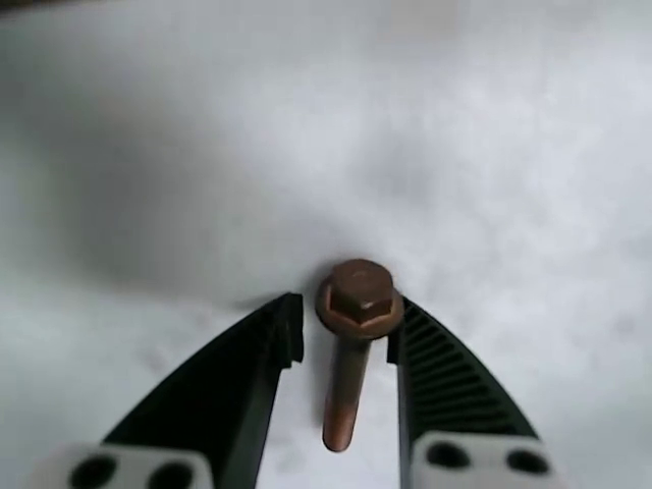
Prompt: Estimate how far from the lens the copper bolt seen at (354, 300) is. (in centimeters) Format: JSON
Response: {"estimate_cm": 11}

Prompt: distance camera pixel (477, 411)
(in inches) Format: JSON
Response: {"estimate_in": 3}

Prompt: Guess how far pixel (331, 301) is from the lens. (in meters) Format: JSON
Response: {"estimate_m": 0.12}

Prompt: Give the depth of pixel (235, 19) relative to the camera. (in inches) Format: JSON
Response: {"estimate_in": 4}

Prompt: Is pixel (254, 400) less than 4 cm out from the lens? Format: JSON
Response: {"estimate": false}

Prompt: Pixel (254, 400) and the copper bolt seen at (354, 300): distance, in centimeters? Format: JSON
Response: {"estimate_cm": 3}

